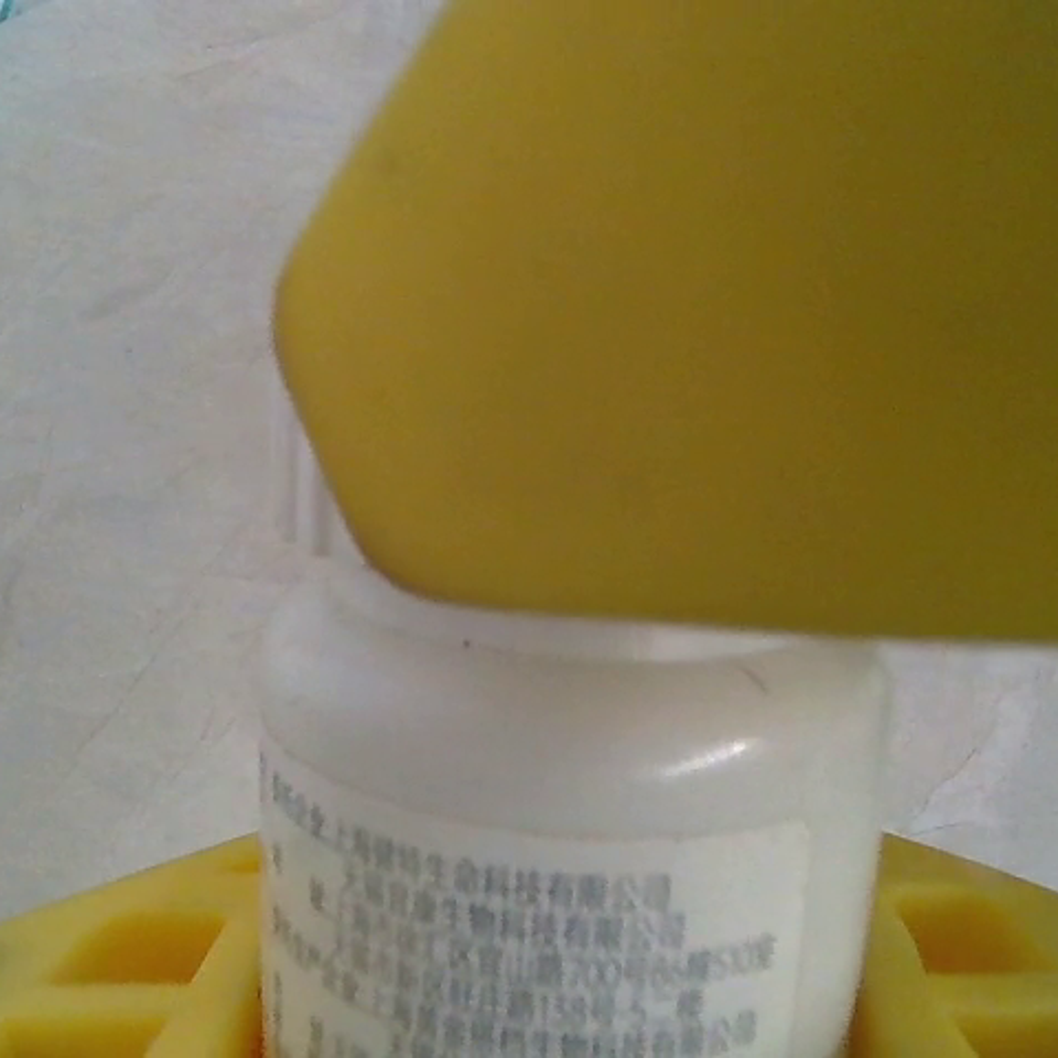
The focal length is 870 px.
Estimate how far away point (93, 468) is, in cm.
33.8
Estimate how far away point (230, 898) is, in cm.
6.9
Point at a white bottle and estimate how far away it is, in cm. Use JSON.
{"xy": [576, 838], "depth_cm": 4.8}
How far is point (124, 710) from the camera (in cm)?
29.6
